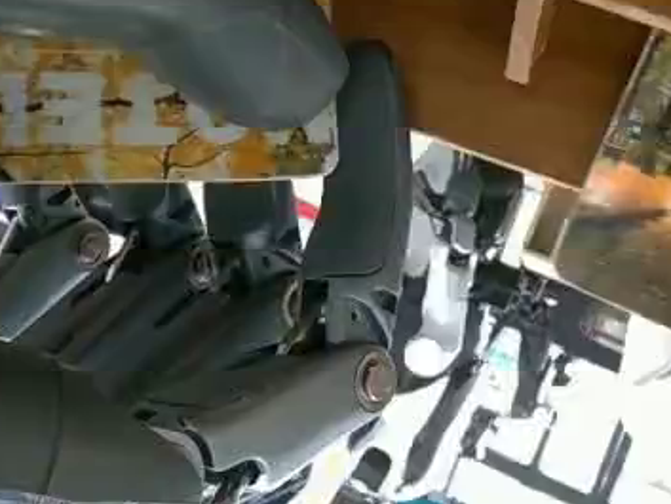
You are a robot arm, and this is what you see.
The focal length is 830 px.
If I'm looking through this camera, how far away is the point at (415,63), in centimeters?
The depth of the point at (415,63) is 15.1 centimeters.
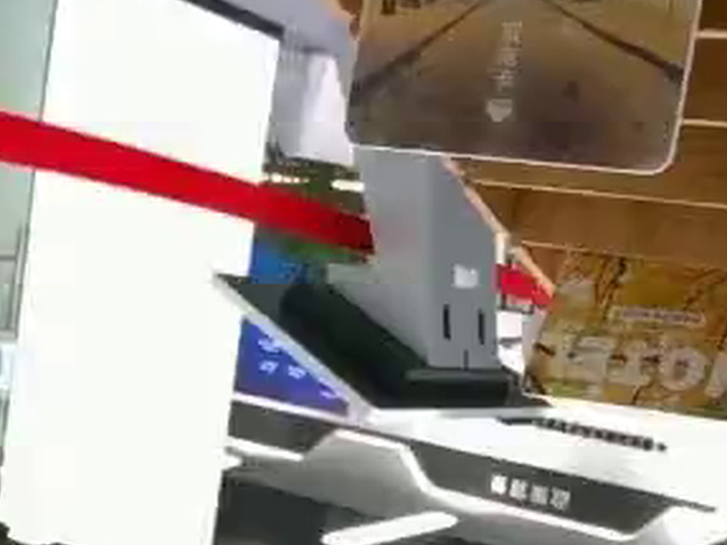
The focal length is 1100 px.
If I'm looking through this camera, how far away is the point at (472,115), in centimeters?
The depth of the point at (472,115) is 15.5 centimeters.
